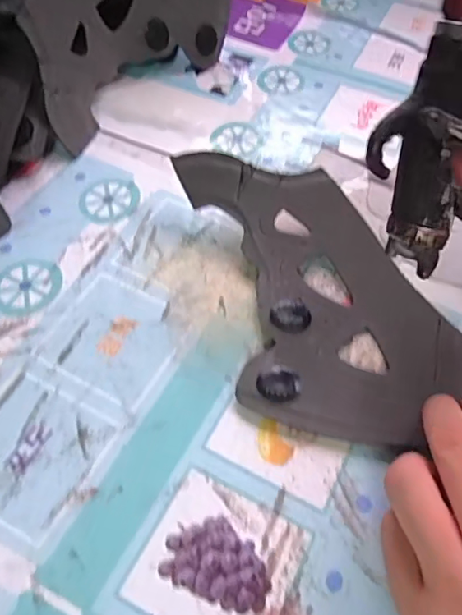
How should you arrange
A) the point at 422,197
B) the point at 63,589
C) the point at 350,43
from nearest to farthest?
the point at 422,197
the point at 63,589
the point at 350,43

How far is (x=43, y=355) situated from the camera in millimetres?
317

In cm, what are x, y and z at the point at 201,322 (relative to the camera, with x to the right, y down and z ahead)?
(-1.6, 0.7, 32.2)

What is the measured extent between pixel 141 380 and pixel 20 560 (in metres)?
0.095

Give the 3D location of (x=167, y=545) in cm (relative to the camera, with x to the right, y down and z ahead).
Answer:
(-2.8, 10.8, 26.5)

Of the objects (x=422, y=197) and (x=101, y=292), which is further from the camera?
(x=101, y=292)

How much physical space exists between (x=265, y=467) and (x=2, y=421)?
0.453ft

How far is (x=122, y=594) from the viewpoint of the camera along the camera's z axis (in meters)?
0.258

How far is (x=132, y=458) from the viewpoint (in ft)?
0.940

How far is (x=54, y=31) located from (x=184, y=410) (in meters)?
0.282

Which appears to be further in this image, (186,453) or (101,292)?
(101,292)

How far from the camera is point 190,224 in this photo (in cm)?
35.9

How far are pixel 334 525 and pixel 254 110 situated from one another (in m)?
0.308

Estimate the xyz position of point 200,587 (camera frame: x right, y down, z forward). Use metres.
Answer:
(-0.012, 0.123, 0.255)

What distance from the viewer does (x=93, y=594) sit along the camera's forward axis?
0.258 meters

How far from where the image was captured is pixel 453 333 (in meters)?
0.310

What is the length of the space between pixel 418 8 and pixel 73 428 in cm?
49.5

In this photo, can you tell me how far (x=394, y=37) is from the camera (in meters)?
0.459

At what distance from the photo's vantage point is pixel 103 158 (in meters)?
0.396

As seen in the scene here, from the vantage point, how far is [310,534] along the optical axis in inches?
10.29

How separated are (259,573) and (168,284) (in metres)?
0.165

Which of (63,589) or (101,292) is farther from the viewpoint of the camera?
(101,292)

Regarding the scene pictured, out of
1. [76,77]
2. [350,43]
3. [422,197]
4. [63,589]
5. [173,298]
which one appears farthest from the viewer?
[350,43]
